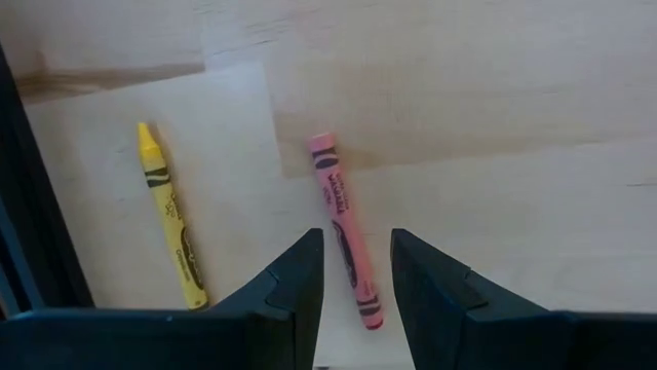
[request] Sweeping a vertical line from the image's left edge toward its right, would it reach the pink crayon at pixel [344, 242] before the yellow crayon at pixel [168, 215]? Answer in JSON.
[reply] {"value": "no"}
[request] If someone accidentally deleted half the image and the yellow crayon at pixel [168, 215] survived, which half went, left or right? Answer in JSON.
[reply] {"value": "right"}
